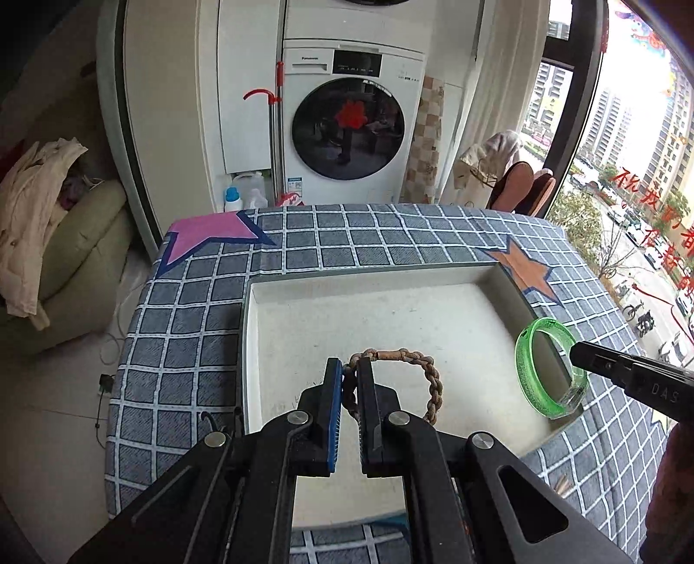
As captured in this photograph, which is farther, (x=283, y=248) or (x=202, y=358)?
(x=283, y=248)

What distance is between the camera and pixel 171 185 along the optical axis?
0.721m

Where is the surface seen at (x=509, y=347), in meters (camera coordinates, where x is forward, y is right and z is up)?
(0.252, 0.174, -0.055)

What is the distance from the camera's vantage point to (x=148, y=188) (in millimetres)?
695

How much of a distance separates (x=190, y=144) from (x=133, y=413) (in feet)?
2.691

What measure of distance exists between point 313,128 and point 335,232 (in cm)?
86.6

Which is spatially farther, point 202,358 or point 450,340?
point 450,340

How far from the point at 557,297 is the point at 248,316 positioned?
0.414 meters

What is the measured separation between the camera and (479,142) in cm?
92.9

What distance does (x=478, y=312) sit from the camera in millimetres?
280

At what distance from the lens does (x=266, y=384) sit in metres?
0.207

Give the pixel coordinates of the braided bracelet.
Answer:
(427, 373)

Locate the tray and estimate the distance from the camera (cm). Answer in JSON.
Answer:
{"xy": [503, 278], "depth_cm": 28.7}

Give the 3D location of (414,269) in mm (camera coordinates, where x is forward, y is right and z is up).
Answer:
(275, 68, 29)

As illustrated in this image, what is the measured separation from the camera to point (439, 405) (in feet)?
0.438

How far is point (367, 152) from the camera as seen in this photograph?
1082mm

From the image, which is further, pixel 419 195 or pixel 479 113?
pixel 419 195

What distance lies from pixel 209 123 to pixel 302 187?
21.77 inches

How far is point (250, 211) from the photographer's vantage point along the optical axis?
367 mm
